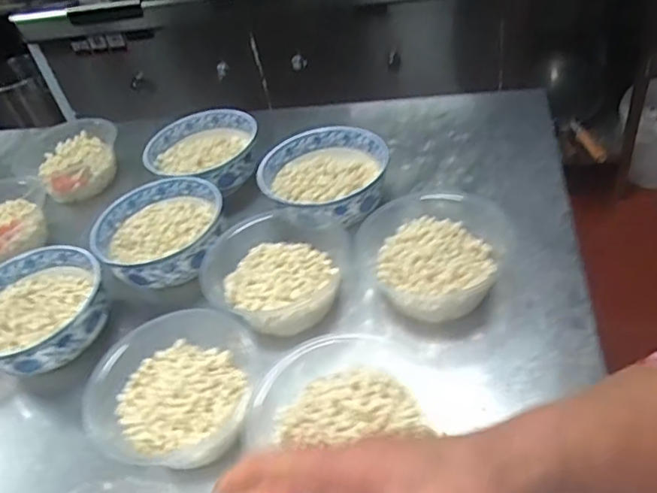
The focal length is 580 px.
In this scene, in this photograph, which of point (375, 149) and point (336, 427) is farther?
point (375, 149)

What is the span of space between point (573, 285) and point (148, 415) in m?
0.476

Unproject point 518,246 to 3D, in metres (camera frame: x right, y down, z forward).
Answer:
(0.231, 0.000, 0.701)

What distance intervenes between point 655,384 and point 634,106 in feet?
5.183

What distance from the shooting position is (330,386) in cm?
55.6

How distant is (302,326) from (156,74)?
1.493 meters

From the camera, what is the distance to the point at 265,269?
2.278ft

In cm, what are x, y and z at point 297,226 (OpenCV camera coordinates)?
(-4.0, -2.5, 73.0)

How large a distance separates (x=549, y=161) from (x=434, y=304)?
1.199 feet

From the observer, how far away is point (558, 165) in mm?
831

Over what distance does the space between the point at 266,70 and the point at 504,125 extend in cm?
110.1

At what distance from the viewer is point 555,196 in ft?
2.504

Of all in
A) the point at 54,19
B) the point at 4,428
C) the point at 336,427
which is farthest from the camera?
the point at 54,19

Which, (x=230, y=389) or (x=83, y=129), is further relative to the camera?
(x=83, y=129)

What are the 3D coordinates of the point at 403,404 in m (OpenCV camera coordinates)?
(0.068, 0.144, 0.525)

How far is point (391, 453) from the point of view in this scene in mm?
263

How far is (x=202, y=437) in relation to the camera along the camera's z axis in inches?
21.54

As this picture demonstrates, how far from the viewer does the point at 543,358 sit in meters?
0.589

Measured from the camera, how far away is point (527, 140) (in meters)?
0.880

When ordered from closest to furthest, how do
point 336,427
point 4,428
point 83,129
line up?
point 336,427 → point 4,428 → point 83,129

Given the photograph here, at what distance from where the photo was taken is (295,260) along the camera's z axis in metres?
0.695

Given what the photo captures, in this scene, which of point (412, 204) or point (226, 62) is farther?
point (226, 62)

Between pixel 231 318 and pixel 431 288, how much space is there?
0.217m
